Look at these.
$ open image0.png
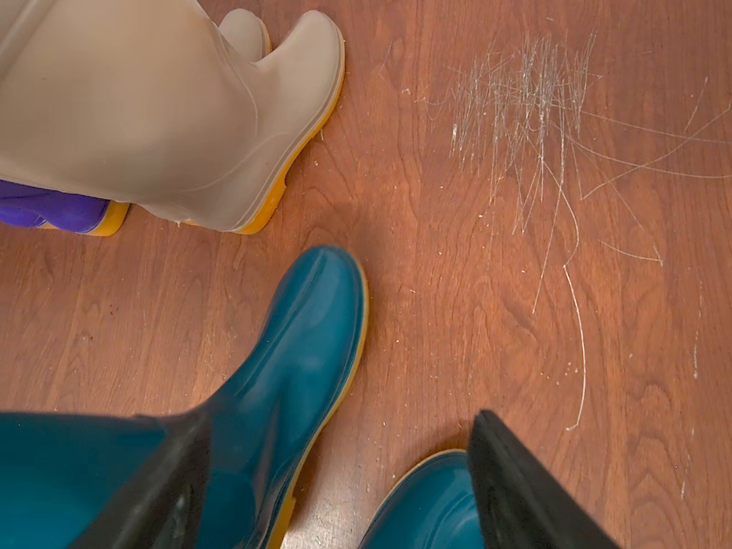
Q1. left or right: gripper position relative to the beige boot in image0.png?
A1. right

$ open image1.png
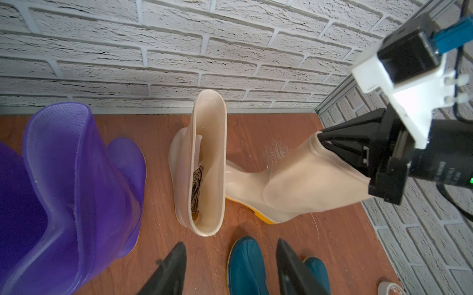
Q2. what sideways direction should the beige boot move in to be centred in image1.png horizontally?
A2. left

